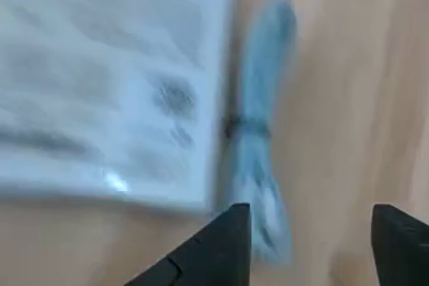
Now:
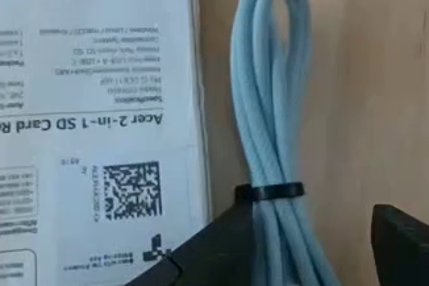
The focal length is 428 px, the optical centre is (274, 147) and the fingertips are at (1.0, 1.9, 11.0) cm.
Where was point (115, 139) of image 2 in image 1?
[171, 67]
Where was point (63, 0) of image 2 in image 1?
out of view
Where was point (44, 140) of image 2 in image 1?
[130, 56]
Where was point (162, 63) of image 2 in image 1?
[204, 31]
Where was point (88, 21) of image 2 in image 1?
out of view
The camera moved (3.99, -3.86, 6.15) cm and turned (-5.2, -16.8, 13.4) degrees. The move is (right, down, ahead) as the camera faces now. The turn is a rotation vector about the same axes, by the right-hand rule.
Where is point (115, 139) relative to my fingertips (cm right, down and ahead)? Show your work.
Same point in image 1: (171, 67)
Lens distortion: small
With the camera's turn undone = (171, 67) rotated by (5.2, 16.8, -13.4) degrees = (277, 41)
Disparity in x = 277 - 115 = 162 px
Pixels from centre = 277 - 274 = 3 px
Depth = (focal length · move right - pixels from centre · move ahead) / disparity = (428 · 3.99 - 3 · 6.15) / 162 = (1707.72 - 18.45) / 162 = 1689.27 / 162 = 10.4 cm
Right of the camera = (x - centre x) · depth / focal length = (115 - 274) · 10.4 / 428 = -3.9 cm
Down from the camera = (y - centre y) · depth / focal length = (139 - 147) · 10.4 / 428 = -0.2 cm
Offset = (right, down, depth) - fingertips = (-3.9, -0.2, 10.4) - (1.0, 1.9, 11.0) = (-4.9, -2.1, -0.6) cm
Between the fingers? no
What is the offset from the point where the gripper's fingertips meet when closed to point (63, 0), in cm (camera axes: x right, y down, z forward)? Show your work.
Same point in image 1: out of view, so can't triangulate
Depth ≈ 10.7 cm
Right of the camera = (x - centre x) · depth / focal length = (63 - 274) · 10.7 / 428 = -5.3 cm
Down from the camera = (y - centre y) · depth / focal length = (0 - 147) · 10.7 / 428 = -3.7 cm
Offset = (right, down, depth) - fingertips = (-5.3, -3.7, 10.7) - (1.0, 1.9, 11.0) = (-6.3, -5.6, -0.3) cm
Between the fingers? no
